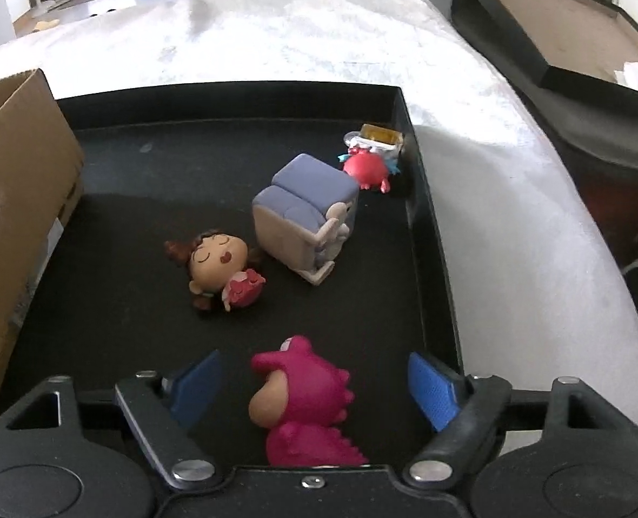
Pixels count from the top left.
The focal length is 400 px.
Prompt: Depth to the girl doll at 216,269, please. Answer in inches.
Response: 6.8 inches.

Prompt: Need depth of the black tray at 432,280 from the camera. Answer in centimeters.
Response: 18.2 centimeters.

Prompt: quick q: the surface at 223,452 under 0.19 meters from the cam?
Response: Yes.

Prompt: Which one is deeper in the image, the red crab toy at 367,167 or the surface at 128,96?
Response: The surface at 128,96.

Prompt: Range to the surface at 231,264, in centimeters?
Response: 17.6 centimeters.

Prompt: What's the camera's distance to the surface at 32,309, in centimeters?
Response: 17.9 centimeters.

